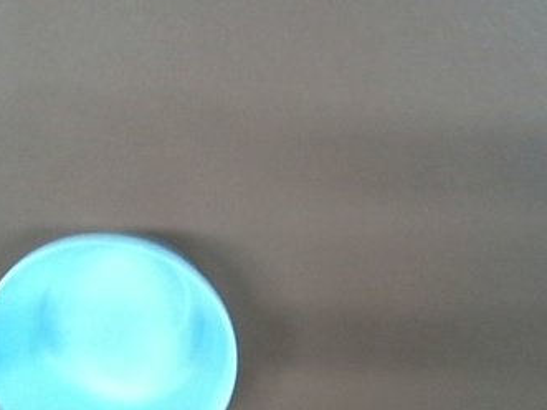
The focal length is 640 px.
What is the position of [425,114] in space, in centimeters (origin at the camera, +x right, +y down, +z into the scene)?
(7.1, -4.1, 31.1)

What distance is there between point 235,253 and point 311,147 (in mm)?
64

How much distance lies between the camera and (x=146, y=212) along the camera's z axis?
1.029ft

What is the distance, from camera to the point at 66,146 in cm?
30.4

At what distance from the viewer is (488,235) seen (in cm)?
32.7

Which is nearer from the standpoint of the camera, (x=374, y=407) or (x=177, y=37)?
(x=177, y=37)

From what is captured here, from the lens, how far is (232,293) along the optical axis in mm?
326

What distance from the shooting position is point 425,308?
1.097 feet

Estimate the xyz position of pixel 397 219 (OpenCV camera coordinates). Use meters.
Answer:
(0.061, 0.008, 0.322)

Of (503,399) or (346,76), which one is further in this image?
(503,399)

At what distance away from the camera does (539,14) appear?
0.999ft

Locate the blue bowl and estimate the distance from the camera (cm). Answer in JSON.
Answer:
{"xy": [106, 352], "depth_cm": 32.6}

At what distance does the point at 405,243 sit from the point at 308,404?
0.103m

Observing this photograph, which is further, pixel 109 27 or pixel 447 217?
pixel 447 217

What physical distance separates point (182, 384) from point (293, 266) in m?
0.084

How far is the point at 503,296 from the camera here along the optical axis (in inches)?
13.20

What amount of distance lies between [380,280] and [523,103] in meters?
0.107

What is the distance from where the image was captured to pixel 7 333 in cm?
29.3
